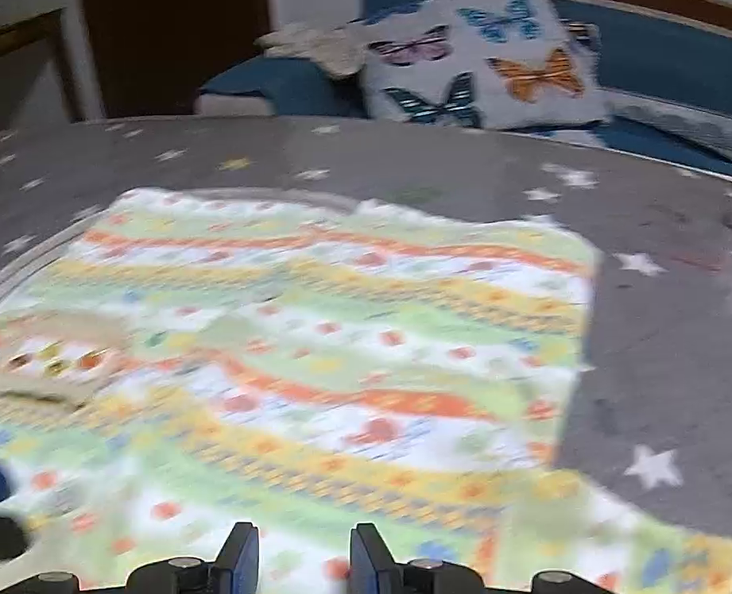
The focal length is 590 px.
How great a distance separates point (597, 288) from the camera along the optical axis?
1.056 ft

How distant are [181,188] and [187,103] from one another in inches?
84.41

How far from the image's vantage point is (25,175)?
1.744 feet

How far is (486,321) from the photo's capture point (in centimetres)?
28.8

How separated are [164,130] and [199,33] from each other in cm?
188.7

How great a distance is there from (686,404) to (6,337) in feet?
1.190

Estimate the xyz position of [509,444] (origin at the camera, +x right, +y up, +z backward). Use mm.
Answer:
(52, -52, -203)

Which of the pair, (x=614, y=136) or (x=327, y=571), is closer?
(x=327, y=571)

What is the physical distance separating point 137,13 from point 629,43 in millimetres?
1913

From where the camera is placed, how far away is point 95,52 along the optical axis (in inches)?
89.53

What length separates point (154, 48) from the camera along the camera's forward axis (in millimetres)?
2263

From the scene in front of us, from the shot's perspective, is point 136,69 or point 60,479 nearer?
point 60,479

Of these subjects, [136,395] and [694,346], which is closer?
[136,395]

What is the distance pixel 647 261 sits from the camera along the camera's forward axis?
0.350 m

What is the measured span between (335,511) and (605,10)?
5.949 ft

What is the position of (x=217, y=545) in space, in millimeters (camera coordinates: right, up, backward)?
(-49, -83, -180)

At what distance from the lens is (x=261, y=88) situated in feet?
4.191

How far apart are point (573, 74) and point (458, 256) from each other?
4.406ft

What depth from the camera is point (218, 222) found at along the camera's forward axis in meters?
0.400

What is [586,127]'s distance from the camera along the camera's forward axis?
1450 mm

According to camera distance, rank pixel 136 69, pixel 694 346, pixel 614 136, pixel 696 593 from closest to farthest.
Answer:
pixel 696 593
pixel 694 346
pixel 614 136
pixel 136 69

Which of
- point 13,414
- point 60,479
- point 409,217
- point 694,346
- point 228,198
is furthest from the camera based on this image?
point 228,198

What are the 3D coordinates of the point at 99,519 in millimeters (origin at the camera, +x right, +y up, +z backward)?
(-93, -76, -180)
